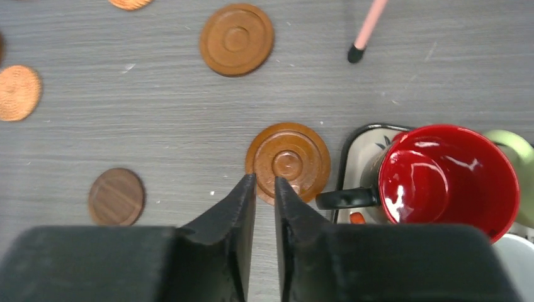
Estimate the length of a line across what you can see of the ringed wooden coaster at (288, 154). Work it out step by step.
Physical size ≈ 10.9 cm
Edges: (245, 166), (330, 159)
Apparent size = √((330 - 245)² + (166 - 159)²) = 85 px
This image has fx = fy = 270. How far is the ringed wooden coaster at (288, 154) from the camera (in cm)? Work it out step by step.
Distance = focal length · physical size / apparent size = 270 · 10.9 / 85 = 34.6 cm
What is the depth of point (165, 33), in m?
0.421
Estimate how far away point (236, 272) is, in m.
0.070
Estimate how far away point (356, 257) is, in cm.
3.2
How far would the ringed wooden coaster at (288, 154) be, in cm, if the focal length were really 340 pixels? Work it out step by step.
Distance = focal length · physical size / apparent size = 340 · 10.9 / 85 = 43.6 cm
